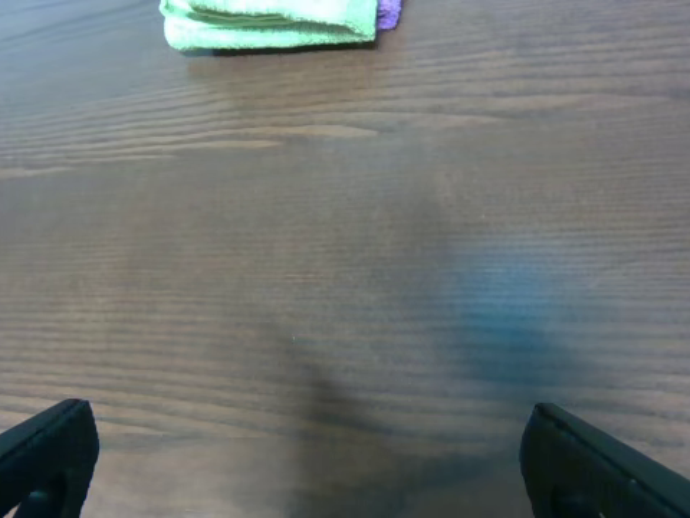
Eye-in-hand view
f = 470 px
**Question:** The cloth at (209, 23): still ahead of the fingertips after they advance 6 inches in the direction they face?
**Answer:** yes

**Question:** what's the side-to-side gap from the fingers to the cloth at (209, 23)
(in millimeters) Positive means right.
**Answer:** -72

